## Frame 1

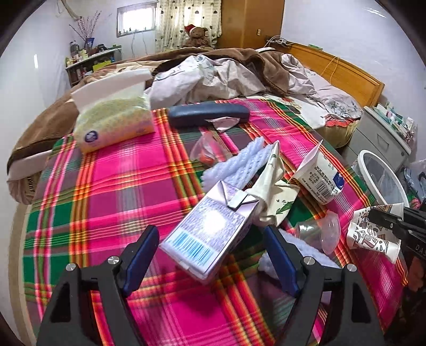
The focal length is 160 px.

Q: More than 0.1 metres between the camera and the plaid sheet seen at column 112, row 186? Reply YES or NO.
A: YES
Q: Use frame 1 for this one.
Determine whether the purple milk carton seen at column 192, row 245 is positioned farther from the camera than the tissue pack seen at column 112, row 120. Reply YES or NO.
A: NO
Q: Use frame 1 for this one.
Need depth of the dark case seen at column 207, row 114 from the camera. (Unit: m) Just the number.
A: 0.257
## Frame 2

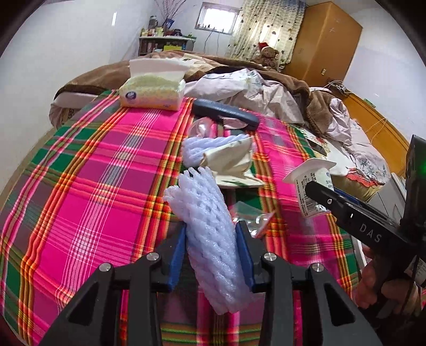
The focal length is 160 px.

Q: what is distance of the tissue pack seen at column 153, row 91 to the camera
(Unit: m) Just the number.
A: 0.276
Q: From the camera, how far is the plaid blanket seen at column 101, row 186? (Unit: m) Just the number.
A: 0.169
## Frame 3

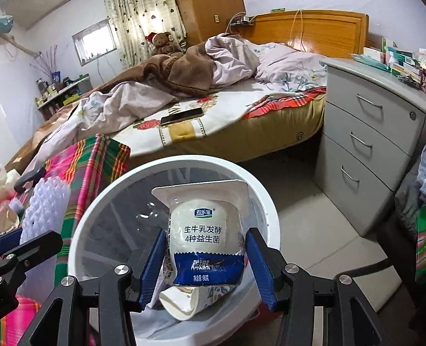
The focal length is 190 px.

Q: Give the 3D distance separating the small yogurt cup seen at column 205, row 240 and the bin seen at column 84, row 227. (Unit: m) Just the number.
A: 0.191
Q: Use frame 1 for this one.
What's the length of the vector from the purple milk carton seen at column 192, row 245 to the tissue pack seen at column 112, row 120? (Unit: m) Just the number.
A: 0.217
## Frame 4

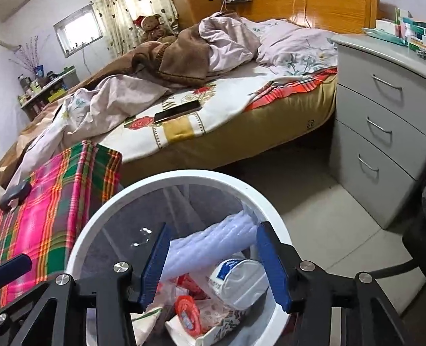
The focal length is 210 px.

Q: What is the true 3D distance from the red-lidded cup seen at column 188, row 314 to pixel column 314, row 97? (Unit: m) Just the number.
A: 0.670
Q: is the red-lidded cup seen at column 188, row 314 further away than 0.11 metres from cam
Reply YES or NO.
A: YES
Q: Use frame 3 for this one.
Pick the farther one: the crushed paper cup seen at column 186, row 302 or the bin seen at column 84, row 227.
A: bin
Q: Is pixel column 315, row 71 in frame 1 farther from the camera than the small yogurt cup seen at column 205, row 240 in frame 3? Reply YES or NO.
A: YES
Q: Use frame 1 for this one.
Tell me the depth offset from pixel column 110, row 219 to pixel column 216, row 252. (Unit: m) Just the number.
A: -0.056
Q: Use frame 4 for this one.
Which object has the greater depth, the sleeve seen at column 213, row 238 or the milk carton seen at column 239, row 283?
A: sleeve
